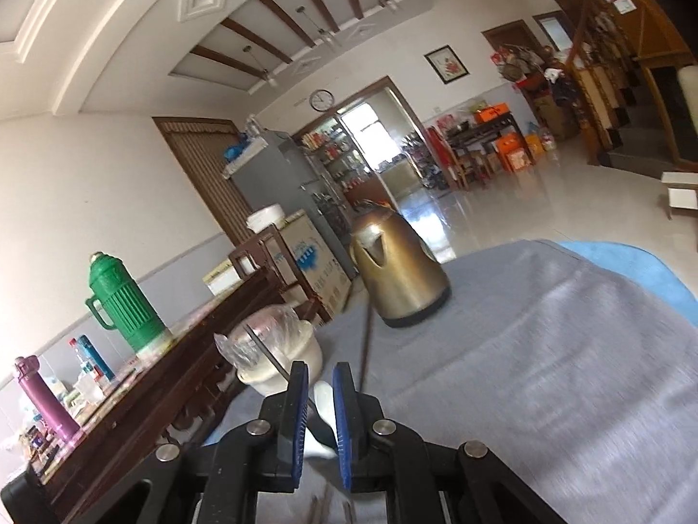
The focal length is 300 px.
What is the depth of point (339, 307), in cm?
241.3
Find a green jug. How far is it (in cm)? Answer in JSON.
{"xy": [120, 296], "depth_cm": 67.3}
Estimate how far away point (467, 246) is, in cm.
211.5
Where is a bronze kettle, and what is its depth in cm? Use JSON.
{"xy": [407, 285], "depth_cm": 49.8}
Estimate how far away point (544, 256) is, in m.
0.413
